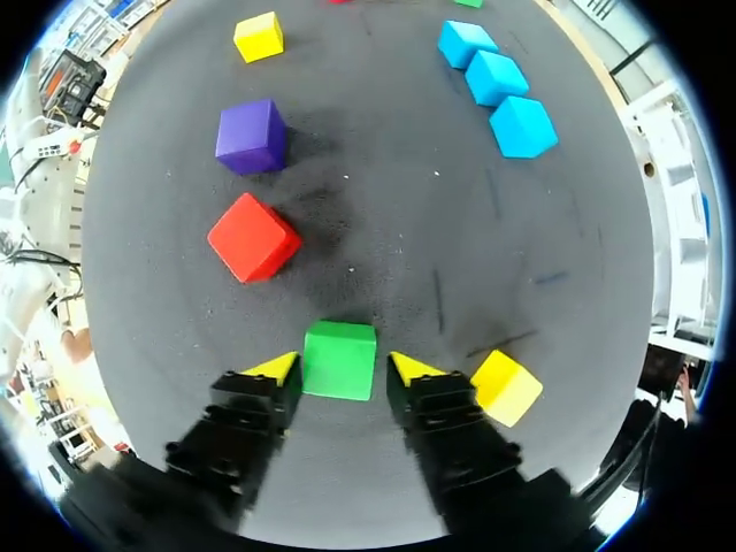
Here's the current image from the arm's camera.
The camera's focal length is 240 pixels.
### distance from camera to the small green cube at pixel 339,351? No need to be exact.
9 cm.

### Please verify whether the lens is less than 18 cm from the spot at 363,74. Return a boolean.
True

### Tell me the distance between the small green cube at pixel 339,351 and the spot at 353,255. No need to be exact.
5 cm.

